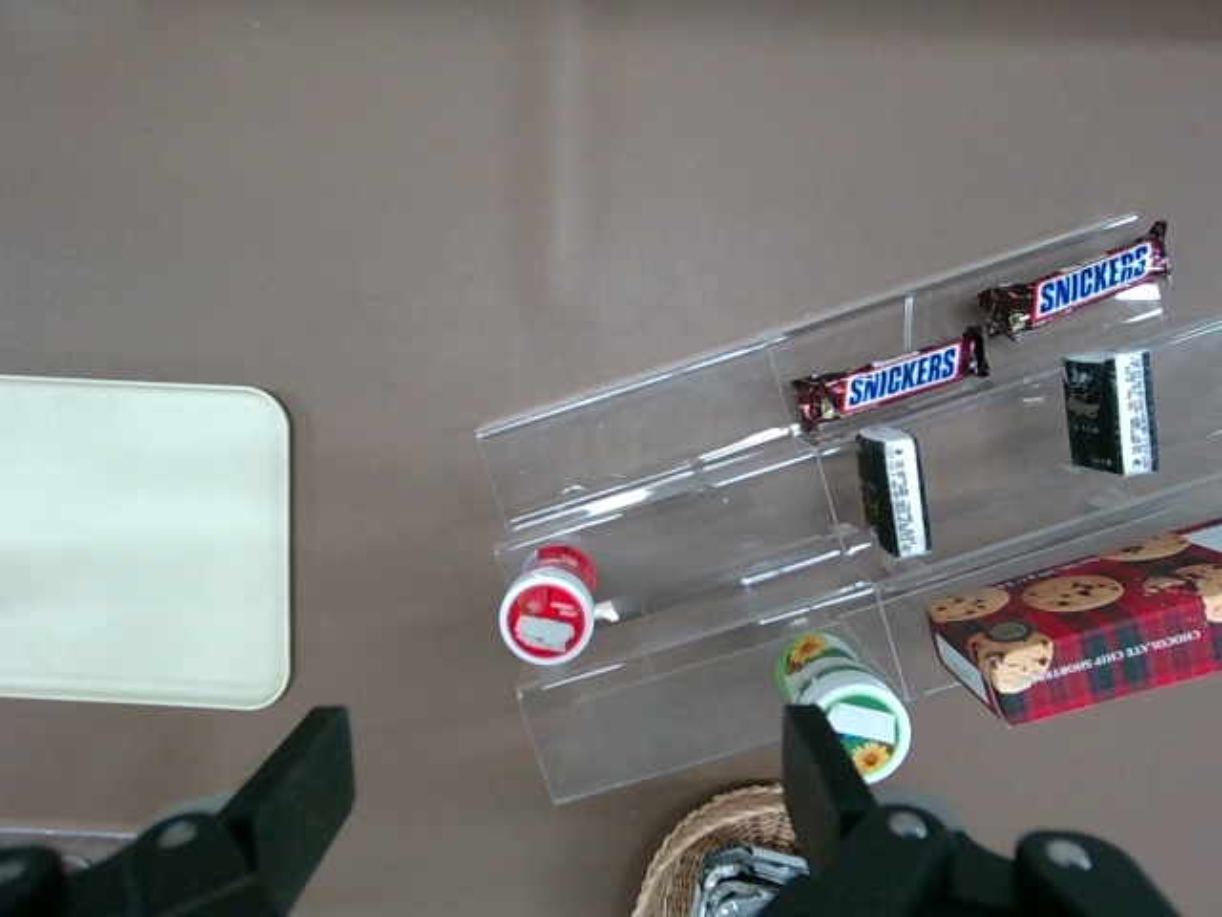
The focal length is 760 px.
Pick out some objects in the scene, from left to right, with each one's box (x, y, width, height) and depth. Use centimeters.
1. clear plastic organizer: [477, 216, 745, 586]; 58.7 cm
2. white red-lidded bottle: [498, 544, 98, 121]; 42.5 cm
3. wicker basket: [632, 783, 166, 134]; 58.3 cm
4. silver foil packet: [689, 844, 119, 73]; 56.7 cm
5. chocolate bar: [790, 327, 199, 107]; 50.2 cm
6. small black box: [855, 426, 77, 132]; 43.4 cm
7. small black box: [1064, 350, 95, 126]; 42.7 cm

